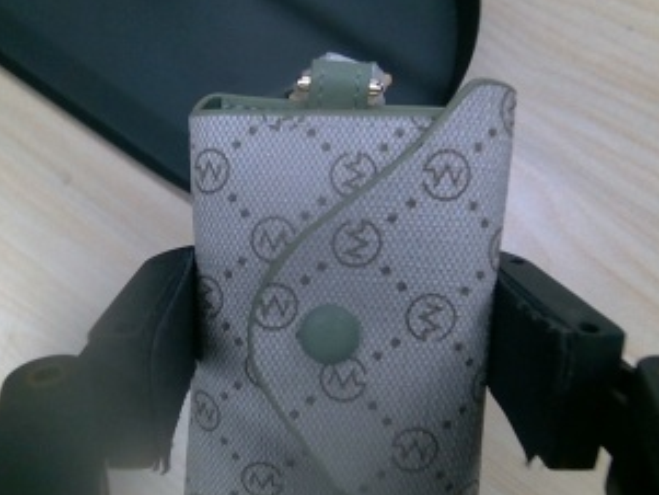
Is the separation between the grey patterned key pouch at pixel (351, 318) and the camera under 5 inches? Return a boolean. True
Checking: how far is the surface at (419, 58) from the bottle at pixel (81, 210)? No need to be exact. I can't see the bottle here.
